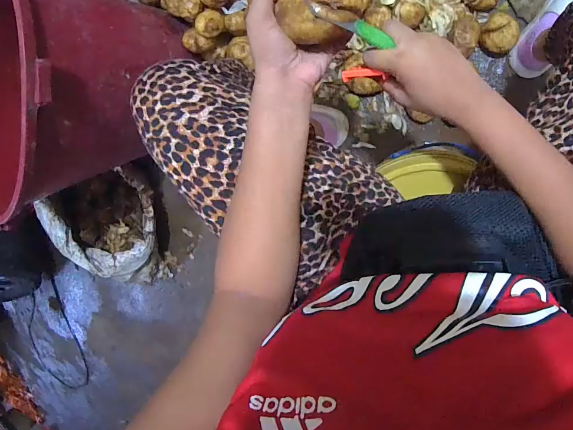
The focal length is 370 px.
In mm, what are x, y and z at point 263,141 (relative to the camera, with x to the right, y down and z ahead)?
(-21, -65, 320)

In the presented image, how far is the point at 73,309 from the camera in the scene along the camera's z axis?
1.264m

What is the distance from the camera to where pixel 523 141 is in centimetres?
27.2

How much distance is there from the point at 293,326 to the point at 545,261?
22.5 cm

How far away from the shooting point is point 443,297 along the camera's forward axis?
229mm

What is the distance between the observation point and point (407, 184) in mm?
457

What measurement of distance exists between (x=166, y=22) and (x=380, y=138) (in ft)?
1.762

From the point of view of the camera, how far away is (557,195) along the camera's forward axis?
246 mm

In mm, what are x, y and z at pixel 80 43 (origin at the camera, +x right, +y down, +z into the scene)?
(-310, -241, 430)

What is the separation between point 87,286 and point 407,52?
1.319m

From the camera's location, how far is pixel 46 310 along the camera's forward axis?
4.447 ft

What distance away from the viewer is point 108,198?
91.7cm

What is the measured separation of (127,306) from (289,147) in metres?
1.059

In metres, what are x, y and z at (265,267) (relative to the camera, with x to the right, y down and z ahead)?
(-0.020, 0.049, 0.336)

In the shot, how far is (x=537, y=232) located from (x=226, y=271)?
11.48 inches

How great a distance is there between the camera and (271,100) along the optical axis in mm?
311

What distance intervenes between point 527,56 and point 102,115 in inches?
29.56

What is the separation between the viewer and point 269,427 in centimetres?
18.6

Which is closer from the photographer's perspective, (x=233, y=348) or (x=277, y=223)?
(x=233, y=348)
